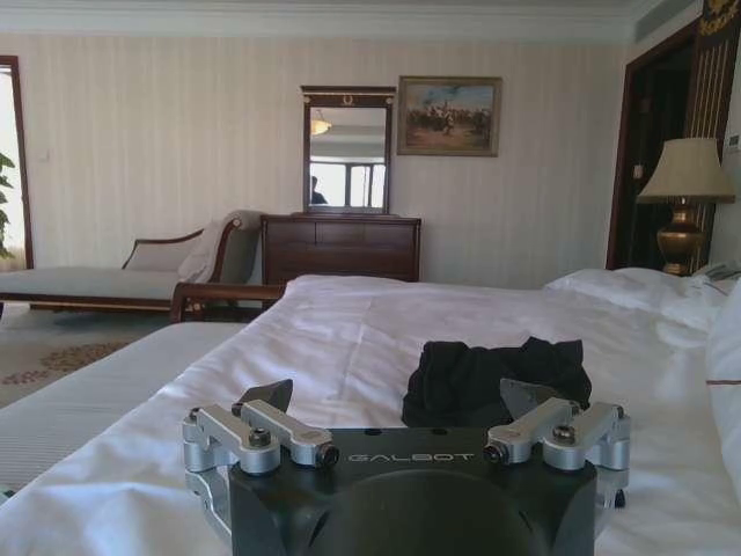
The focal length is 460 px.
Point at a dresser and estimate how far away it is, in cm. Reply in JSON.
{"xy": [302, 243], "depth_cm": 324.3}
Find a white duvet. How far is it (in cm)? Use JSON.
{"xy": [345, 336], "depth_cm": 95.8}
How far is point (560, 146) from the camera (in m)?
3.547
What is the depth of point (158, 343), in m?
1.472
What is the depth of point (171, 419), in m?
0.546
